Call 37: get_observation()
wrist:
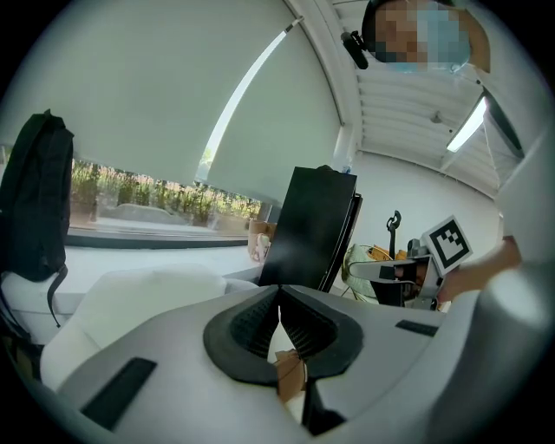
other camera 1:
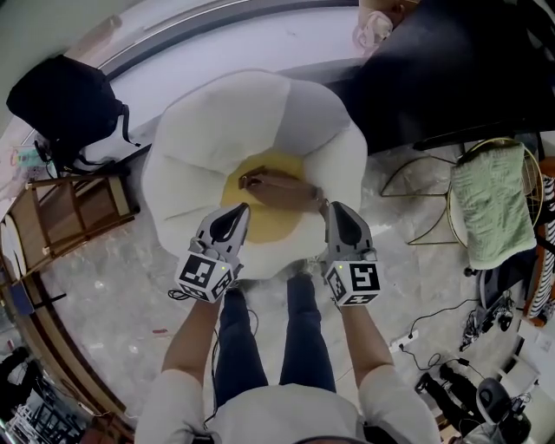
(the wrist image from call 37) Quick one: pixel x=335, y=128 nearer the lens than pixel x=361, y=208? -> yes
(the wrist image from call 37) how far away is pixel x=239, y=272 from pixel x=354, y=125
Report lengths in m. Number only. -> 2.78
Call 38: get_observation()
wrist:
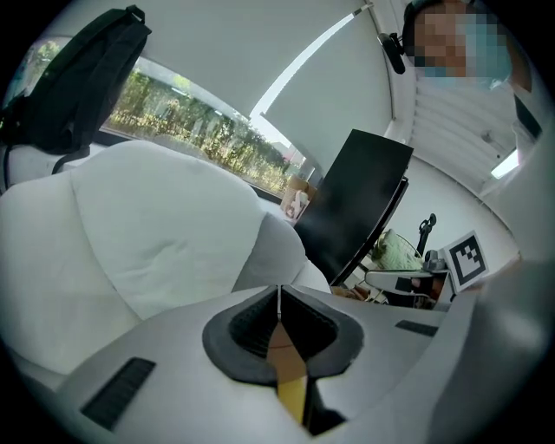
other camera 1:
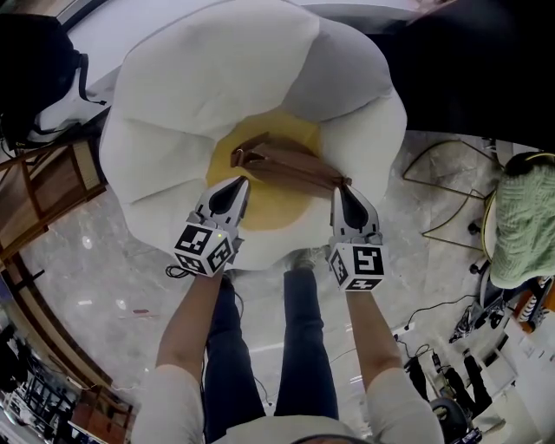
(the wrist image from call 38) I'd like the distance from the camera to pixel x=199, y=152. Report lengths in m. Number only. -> 0.58
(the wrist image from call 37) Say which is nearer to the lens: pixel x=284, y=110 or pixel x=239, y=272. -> pixel x=239, y=272
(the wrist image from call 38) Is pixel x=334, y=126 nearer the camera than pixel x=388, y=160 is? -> no
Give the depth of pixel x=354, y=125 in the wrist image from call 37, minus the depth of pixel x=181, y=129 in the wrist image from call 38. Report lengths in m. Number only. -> 1.34
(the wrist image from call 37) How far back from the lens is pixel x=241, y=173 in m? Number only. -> 0.73
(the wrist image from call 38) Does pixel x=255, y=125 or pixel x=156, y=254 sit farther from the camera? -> pixel x=255, y=125
